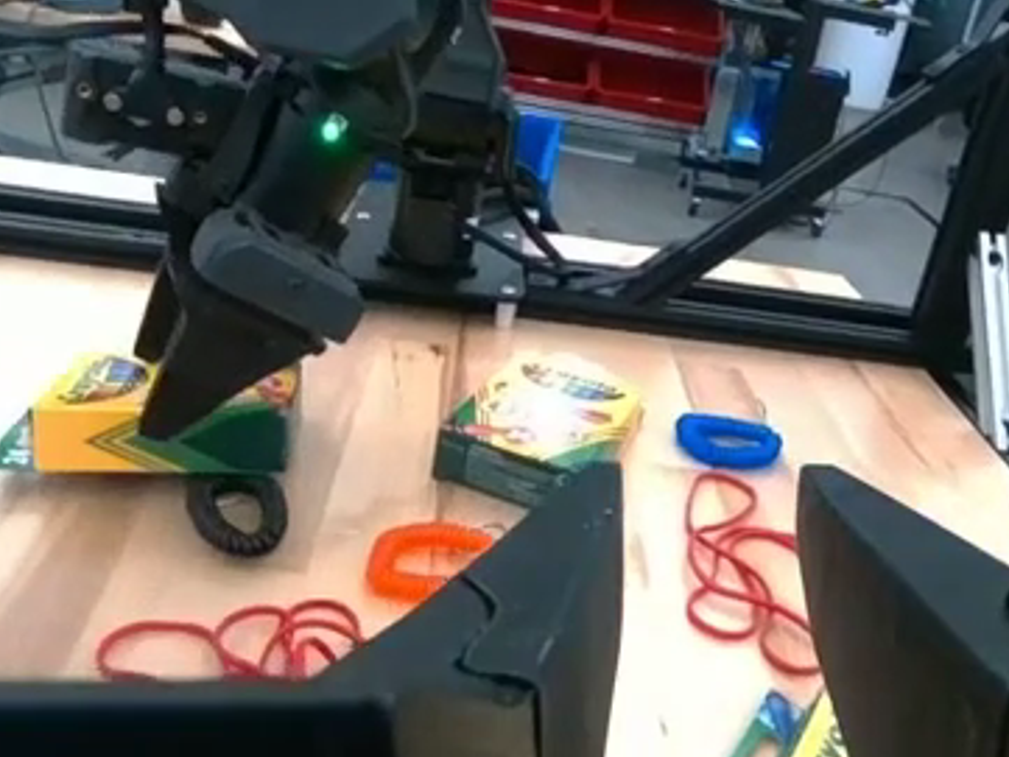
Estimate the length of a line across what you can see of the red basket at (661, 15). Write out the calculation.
Real size ≈ 46.2 cm
Edges: (609, 6), (721, 27)
Size in pixels = √((721 − 609)² + (27 − 6)²) = 114 px
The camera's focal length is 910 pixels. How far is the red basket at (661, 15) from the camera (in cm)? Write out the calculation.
Distance = focal length × real size ÷ size in pixels = 910 × 46.2 ÷ 114 = 368.8 cm
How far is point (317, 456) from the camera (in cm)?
42.1
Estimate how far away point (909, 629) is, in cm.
7.3
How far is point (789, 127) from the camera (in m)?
3.59
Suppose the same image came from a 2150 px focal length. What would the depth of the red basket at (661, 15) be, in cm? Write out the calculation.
Distance = focal length × real size ÷ size in pixels = 2150 × 46.2 ÷ 114 = 871.3 cm
